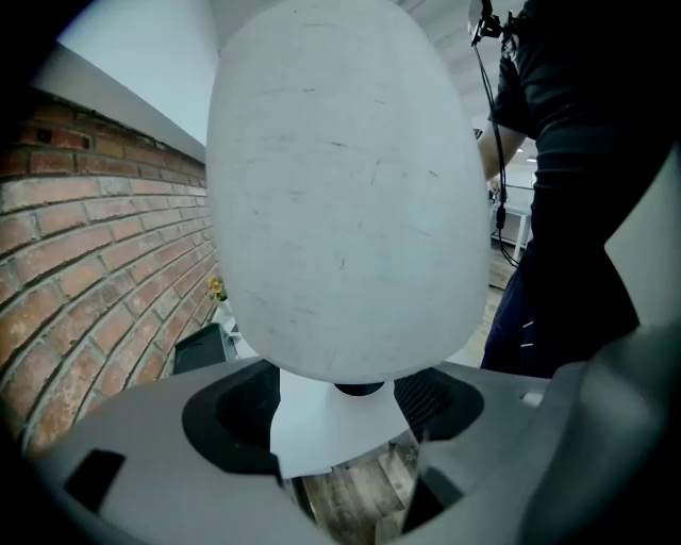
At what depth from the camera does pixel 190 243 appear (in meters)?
0.52

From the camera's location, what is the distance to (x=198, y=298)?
1.601ft

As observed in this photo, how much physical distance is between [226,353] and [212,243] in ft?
2.31

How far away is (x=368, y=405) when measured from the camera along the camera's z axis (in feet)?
0.73

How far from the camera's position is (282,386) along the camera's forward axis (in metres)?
0.27

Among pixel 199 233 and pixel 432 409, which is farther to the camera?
pixel 199 233

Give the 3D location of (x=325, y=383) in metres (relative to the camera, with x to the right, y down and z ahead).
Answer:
(-0.029, 0.204, 0.268)

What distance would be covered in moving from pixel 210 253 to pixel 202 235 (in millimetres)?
96

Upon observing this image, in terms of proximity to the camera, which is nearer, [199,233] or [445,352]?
[445,352]

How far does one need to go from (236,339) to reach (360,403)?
371 millimetres

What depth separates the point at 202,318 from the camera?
0.47 m

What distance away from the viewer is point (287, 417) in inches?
8.49

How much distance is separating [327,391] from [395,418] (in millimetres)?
125

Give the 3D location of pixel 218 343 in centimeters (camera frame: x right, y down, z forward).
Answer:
(-27.4, 15.5, 29.7)

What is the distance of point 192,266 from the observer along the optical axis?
499 millimetres

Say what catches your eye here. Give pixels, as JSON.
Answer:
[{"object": "lamp", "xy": [347, 191]}]

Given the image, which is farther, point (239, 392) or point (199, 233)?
point (199, 233)

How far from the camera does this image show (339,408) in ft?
0.74
